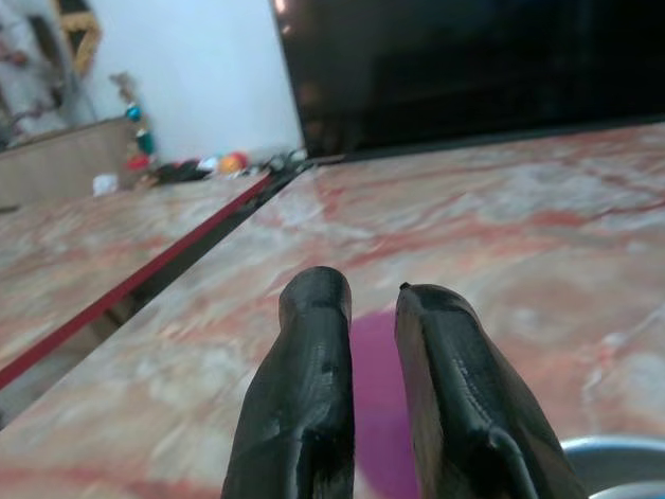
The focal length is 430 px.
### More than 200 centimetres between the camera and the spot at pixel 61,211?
no

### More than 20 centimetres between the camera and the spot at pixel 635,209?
yes

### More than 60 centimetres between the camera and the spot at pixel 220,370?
no

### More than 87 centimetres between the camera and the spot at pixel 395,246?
no

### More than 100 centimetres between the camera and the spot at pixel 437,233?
no

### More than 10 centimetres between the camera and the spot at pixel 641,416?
yes

